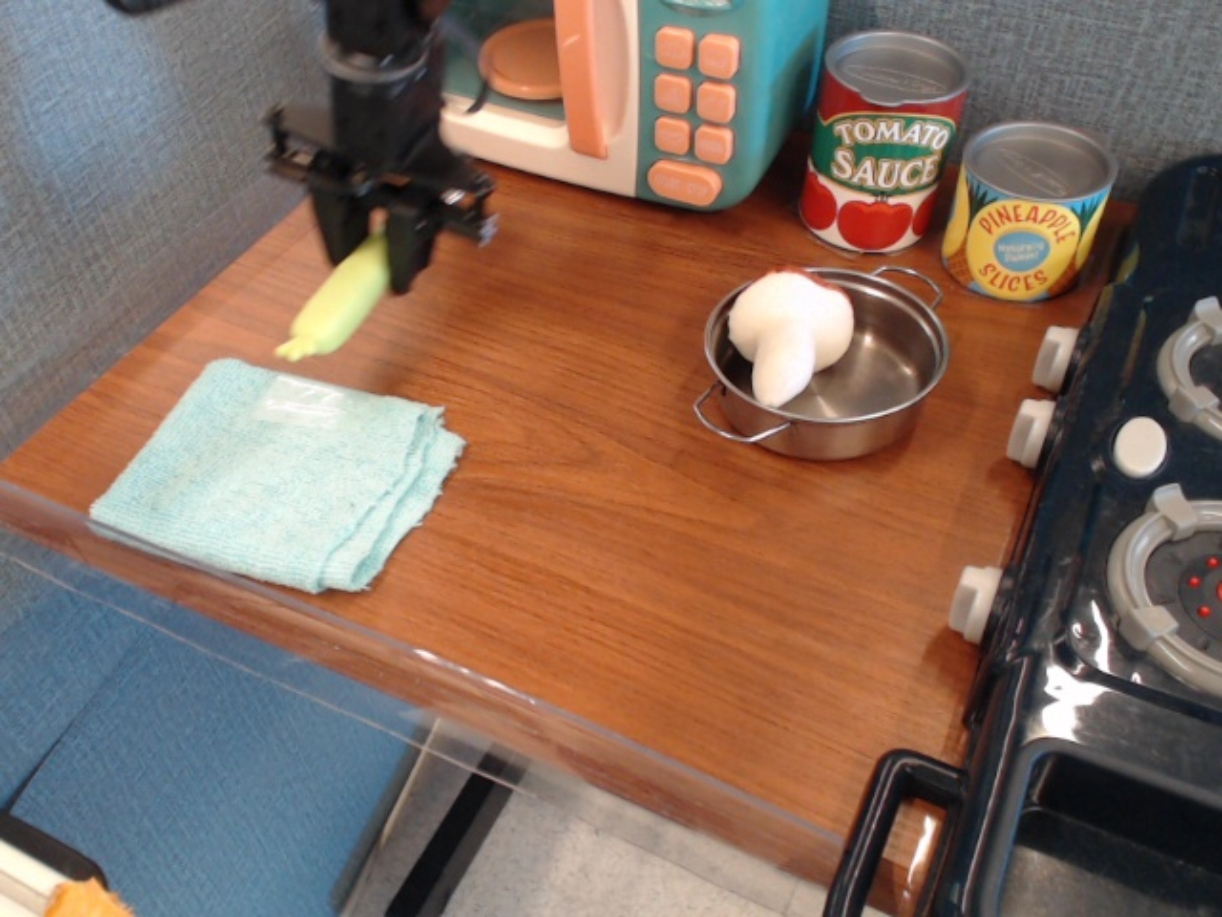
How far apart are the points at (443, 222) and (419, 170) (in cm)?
2.5
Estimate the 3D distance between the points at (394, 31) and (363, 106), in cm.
3.6
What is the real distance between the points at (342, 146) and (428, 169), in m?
0.035
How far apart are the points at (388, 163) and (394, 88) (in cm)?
3.4
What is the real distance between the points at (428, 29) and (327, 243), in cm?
11.4
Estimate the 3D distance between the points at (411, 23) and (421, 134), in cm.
5.5
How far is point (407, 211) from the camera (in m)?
0.473
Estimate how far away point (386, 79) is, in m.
0.427
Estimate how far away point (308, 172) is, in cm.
48.8
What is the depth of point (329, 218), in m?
0.490
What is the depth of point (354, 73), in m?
0.425
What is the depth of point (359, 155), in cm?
46.3
